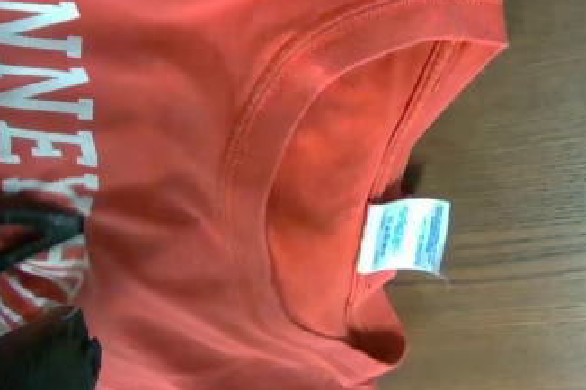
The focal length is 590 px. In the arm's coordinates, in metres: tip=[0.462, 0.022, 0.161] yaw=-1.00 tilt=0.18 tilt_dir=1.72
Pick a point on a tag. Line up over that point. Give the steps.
Tag: at (407, 225)
Going straight down, the gripper lands at: (427, 86)
Error right in the picture ~ -0.006 m
Error up in the picture ~ -0.064 m
Picture right, in the arm's axes = (cos(yaw), sin(yaw)) = (cos(-1.00), sin(-1.00)) = (0.540, -0.841)
Picture up, in the arm's axes = (-sin(yaw), cos(yaw)) = (0.841, 0.540)
Move = error right * picture right + error up * picture up = -0.006 * (0.540, -0.841) + (-0.064) * (0.841, 0.540) = (-0.057, -0.030) m
Target = tip + move = (0.462, 0.022) + (-0.057, -0.030) = (0.405, -0.008) m
Length of the move = sqrt((-0.057)**2 + (-0.030)**2) = 0.064 m
Lined up before moving (within 0.02 m)? 0.064 >= 0.02, so no
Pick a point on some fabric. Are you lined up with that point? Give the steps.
Fabric: at (218, 40)
Going straight down, the gripper lands at: (427, 86)
Error right in the picture ~ -0.085 m
Error up in the picture ~ 0.016 m
Picture right, in the arm's axes = (cos(yaw), sin(yaw)) = (cos(-1.00), sin(-1.00)) = (0.540, -0.841)
Picture up, in the arm's axes = (-sin(yaw), cos(yaw)) = (0.841, 0.540)
Move = error right * picture right + error up * picture up = -0.085 * (0.540, -0.841) + 0.016 * (0.841, 0.540) = (-0.032, 0.080) m
Target = tip + move = (0.462, 0.022) + (-0.032, 0.080) = (0.430, 0.102) m
Length of the move = sqrt((-0.032)**2 + 0.080**2) = 0.086 m
Lined up (within 0.02 m)? 0.086 >= 0.02, so no
